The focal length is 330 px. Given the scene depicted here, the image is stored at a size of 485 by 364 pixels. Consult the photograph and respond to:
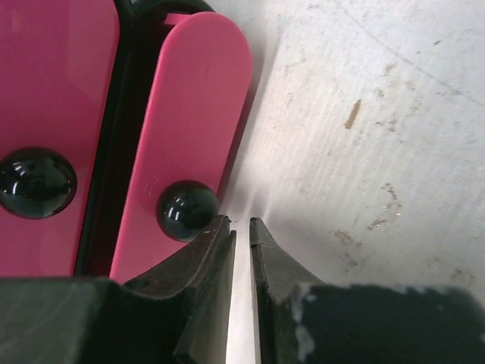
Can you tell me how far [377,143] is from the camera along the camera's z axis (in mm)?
127

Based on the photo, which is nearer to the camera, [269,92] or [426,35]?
[426,35]

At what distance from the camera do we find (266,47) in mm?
176

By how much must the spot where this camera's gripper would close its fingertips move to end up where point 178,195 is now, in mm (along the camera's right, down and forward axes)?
(-29, -12, 6)

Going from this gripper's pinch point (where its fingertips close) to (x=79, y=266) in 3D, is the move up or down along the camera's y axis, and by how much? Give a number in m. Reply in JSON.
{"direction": "down", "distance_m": 0.028}

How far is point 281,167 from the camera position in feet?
0.534

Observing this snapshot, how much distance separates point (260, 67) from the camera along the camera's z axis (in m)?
0.178

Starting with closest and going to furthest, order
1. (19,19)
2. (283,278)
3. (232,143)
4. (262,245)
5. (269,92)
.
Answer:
(283,278)
(262,245)
(19,19)
(269,92)
(232,143)

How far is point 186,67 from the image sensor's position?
0.488ft

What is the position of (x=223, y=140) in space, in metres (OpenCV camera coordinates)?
(-0.010, -0.022, 0.172)

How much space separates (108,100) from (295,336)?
15.4 centimetres

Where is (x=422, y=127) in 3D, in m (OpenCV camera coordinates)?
(0.064, -0.019, 0.114)

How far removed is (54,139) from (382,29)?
0.480 feet

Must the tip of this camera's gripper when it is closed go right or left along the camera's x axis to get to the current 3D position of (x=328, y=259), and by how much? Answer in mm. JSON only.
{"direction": "right", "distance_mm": 39}

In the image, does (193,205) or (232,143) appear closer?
(193,205)

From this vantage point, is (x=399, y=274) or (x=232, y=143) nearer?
(x=399, y=274)

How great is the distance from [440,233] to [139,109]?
14.4 centimetres

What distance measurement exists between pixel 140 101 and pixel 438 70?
0.132m

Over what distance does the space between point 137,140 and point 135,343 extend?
0.467ft

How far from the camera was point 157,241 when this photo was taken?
171 millimetres

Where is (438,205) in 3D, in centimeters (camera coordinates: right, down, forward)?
(6.7, 0.8, 10.9)

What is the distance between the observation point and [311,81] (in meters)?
0.152

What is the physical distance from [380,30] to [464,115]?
48mm

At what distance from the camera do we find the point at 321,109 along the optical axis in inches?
5.78

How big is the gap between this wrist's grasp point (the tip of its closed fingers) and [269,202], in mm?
25

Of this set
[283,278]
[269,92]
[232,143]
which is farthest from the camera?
[232,143]

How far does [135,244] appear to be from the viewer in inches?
6.53
